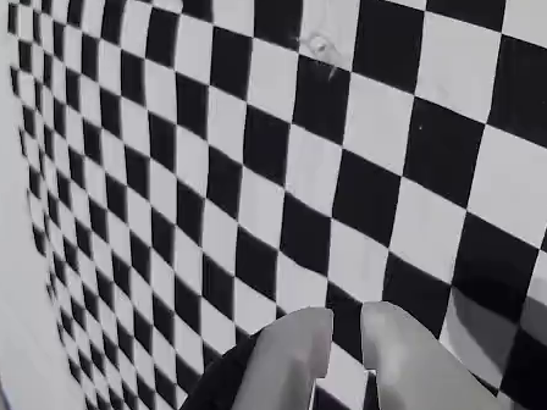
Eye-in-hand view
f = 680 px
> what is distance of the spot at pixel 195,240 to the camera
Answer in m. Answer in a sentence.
In this image, the depth of the spot at pixel 195,240 is roughly 0.244 m.
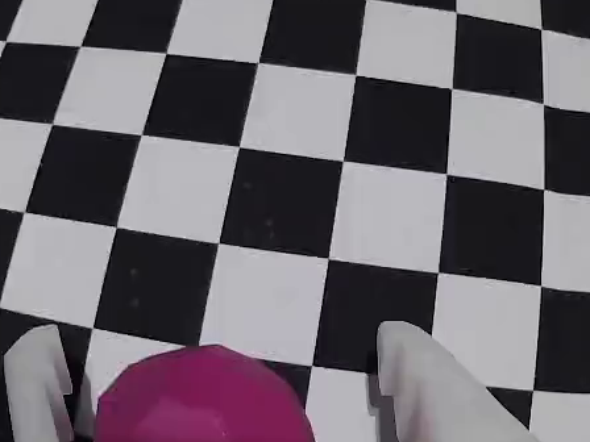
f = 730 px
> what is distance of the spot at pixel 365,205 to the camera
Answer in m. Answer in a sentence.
In this image, the depth of the spot at pixel 365,205 is roughly 0.135 m.
